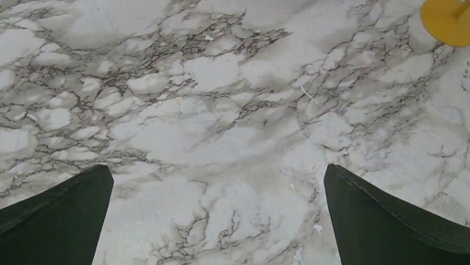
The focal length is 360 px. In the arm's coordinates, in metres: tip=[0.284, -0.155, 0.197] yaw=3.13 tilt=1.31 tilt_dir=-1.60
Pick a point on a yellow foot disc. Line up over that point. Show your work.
Yellow foot disc: pixel (462, 30)
Going straight down, the gripper lands at: (207, 236)
Gap right in the picture: about 0.294 m
Gap up in the picture: about 0.237 m
Picture right, in the arm's axes = (cos(yaw), sin(yaw)) = (cos(3.13), sin(3.13)) = (-1.000, 0.012)
Picture up, in the arm's axes = (-sin(yaw), cos(yaw)) = (-0.012, -1.000)
Move = gap right * picture right + gap up * picture up = 0.294 * (-1.000, 0.012) + 0.237 * (-0.012, -1.000) = (-0.297, -0.233) m
Goal = tip + move = (0.284, -0.155) + (-0.297, -0.233) = (-0.013, -0.388) m
Length of the move = sqrt((-0.297)^2 + (-0.233)^2) = 0.377 m
Lined up before moving (within 0.02 m)? 0.377 >= 0.02, so no
